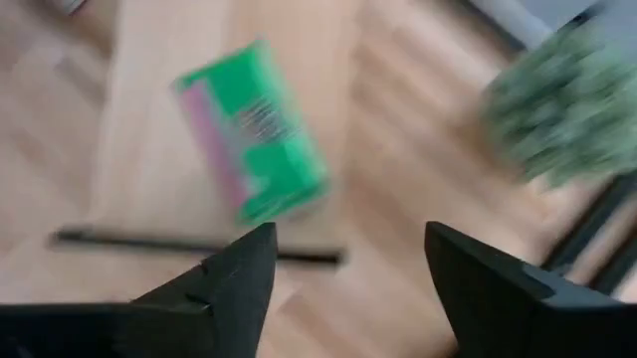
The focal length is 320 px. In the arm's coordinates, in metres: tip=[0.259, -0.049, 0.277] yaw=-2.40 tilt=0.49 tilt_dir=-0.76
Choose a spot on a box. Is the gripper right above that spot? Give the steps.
Box: at (252, 134)
Where the gripper would land: (342, 224)
Gap right in the picture: about -0.041 m
Gap up in the picture: about 0.039 m
Picture right, in the arm's axes = (cos(yaw), sin(yaw)) = (cos(-2.40), sin(-2.40)) = (-0.737, -0.675)
Picture up, in the arm's axes = (-sin(yaw), cos(yaw)) = (0.675, -0.737)
Move = gap right * picture right + gap up * picture up = -0.041 * (-0.737, -0.675) + 0.039 * (0.675, -0.737) = (0.057, -0.001) m
Goal = tip + move = (0.259, -0.049) + (0.057, -0.001) = (0.316, -0.050) m
Length of the move = sqrt(0.057^2 + (-0.001)^2) = 0.057 m
Lined up (within 0.02 m)? 0.057 >= 0.02, so no
